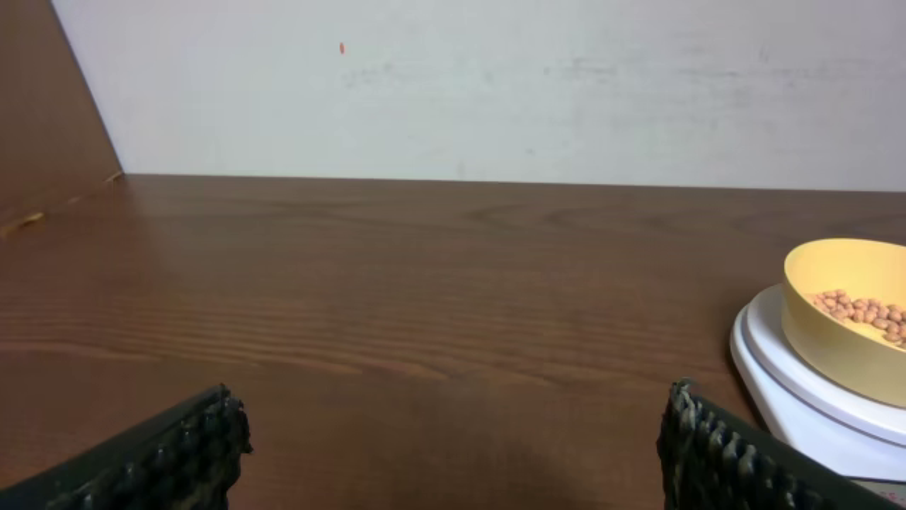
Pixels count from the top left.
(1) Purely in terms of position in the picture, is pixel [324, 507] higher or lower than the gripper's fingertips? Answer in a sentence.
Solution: Pixel [324, 507] is lower in the picture.
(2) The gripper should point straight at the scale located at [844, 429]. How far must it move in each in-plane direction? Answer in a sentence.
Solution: For a straight-on approach to the scale, shift the end effector 0.215 m right and 0.125 m down.
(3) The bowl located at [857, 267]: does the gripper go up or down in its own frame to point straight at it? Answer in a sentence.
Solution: In the end effector's frame, the vertical direction toward the bowl located at [857, 267] is down.
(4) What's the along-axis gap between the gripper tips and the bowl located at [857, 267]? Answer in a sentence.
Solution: Along where the gripper points, the separation between its tips and the bowl is 0.203 m.
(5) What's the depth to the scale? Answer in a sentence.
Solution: Relative to the camera, the scale sits at a depth of 0.252 m.
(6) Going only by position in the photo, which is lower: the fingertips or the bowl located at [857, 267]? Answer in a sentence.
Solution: In the photo, the fingertips appear lower than the bowl located at [857, 267].
